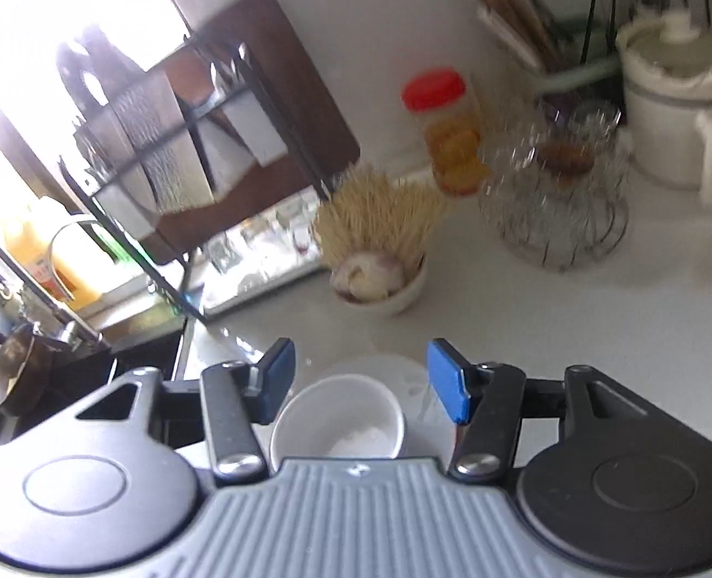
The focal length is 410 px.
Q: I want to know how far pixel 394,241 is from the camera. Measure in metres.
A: 0.451 m
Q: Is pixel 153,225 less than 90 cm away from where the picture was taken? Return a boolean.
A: True
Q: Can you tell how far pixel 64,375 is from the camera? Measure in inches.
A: 32.8 in
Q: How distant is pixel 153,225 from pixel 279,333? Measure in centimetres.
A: 23.7 cm
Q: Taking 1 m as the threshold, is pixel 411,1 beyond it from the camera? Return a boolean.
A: False
